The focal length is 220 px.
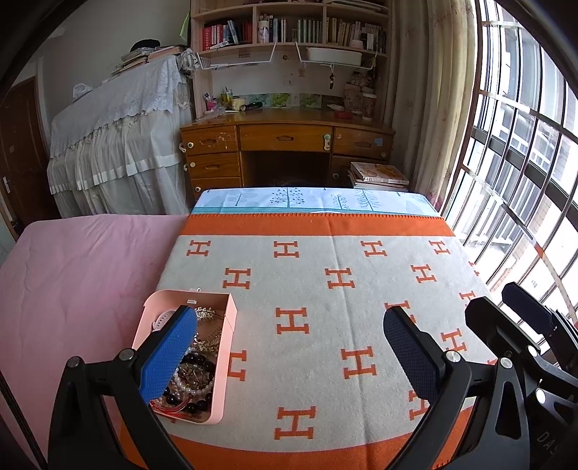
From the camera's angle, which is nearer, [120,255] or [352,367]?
[352,367]

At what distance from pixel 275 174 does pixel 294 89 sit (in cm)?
65.4

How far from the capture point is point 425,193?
0.775m

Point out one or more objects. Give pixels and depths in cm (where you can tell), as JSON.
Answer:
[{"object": "open pink box", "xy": [226, 362], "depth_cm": 24.9}, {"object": "pink sheet", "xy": [80, 275]}, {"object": "wooden desk", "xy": [285, 145], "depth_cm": 108.9}, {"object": "orange-and-grey H-patterned blanket", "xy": [325, 289], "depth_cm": 35.1}]

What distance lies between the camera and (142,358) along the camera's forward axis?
62 mm

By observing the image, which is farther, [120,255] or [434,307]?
[120,255]

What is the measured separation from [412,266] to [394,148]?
37.30 inches

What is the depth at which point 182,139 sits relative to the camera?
104.6cm

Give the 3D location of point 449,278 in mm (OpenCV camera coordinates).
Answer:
(323, 67, 356)

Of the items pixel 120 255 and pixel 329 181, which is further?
pixel 329 181

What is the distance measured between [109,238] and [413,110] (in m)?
1.416

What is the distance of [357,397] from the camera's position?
0.732 feet

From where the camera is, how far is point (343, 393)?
23.0 cm

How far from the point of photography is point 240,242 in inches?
17.10

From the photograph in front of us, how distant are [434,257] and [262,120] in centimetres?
100.8

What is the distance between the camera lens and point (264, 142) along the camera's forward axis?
108.7cm

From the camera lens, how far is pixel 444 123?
0.575 metres

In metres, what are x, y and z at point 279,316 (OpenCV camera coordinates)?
(-0.012, 0.105, 0.317)
